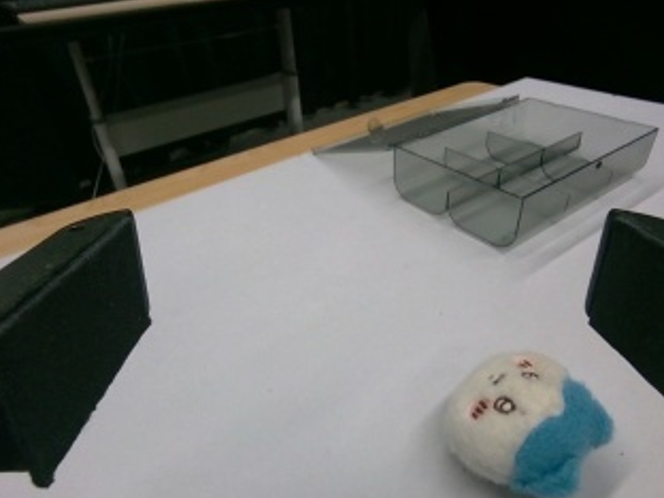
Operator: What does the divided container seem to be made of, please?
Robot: It seems to be made of see-through, greyish plastic.
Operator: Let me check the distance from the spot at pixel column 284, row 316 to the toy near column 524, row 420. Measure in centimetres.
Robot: 15.1 cm
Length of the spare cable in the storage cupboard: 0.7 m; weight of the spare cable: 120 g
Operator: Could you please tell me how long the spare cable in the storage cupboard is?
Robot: 0.7 m
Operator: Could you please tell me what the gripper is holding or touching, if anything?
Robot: The gripper doesn't appear to be holding or touching anything.
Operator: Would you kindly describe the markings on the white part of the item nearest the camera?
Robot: A small face with reddish cheek marks
